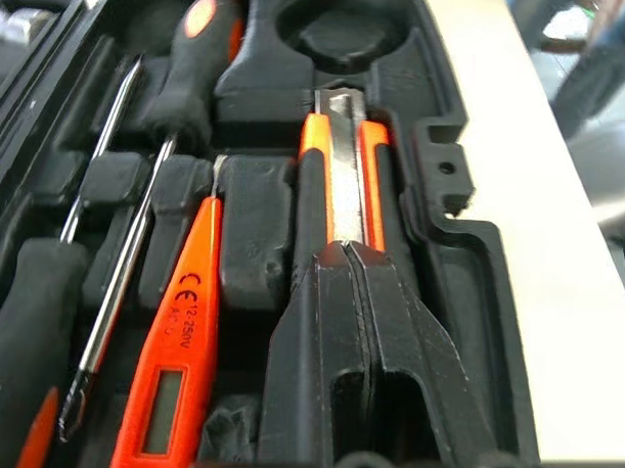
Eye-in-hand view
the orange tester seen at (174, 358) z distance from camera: 9.2 centimeters.
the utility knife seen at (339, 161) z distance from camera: 12.9 centimeters.
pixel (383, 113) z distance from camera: 13.7 centimeters.
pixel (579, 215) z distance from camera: 16.1 centimeters.
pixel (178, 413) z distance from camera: 8.6 centimeters.
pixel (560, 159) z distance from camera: 17.2 centimeters.
